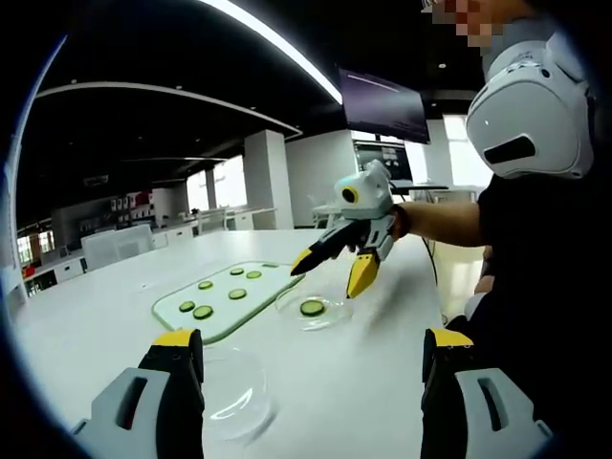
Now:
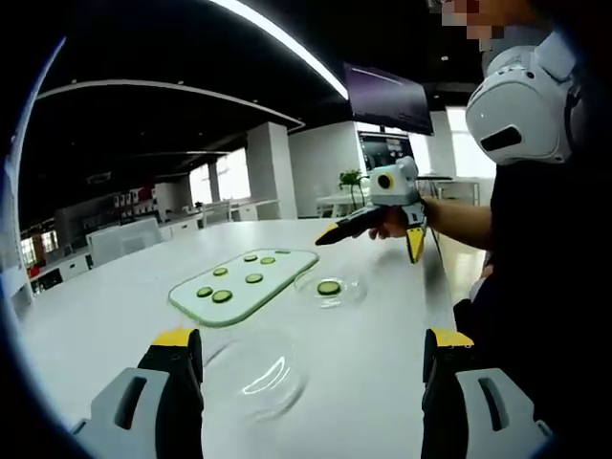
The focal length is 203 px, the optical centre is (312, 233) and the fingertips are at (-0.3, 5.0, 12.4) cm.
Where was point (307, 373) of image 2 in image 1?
[280, 402]
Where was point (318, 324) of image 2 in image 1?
[297, 349]
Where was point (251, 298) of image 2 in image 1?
[232, 316]
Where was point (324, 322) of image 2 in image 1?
[305, 346]
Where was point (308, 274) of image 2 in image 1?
[290, 293]
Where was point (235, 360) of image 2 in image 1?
[211, 383]
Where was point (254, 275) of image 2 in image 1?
[238, 291]
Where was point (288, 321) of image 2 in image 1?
[265, 345]
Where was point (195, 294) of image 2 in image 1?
[178, 308]
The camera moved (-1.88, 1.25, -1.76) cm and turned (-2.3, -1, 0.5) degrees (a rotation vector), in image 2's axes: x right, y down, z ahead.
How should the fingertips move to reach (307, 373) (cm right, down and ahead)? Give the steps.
In image 1: (280, 402)
Lens distortion: too large to triangulate
Depth ≈ 14.5 cm
Right of the camera ≈ -0.5 cm
Down from the camera ≈ 12.2 cm
From the fingertips = (right, down, depth) - fingertips = (-0.5, 12.2, 14.5) - (-0.3, 5.0, 12.4) = (-0.2, 7.2, 2.1) cm
Between the fingers? no
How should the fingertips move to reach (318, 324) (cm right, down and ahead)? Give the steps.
In image 1: (297, 349)
Lens distortion: too large to triangulate
Depth ≈ 21.4 cm
Right of the camera ≈ 0.7 cm
Down from the camera ≈ 10.4 cm
From the fingertips = (right, down, depth) - fingertips = (0.7, 10.4, 21.4) - (-0.3, 5.0, 12.4) = (1.0, 5.4, 9.0) cm
Between the fingers? no
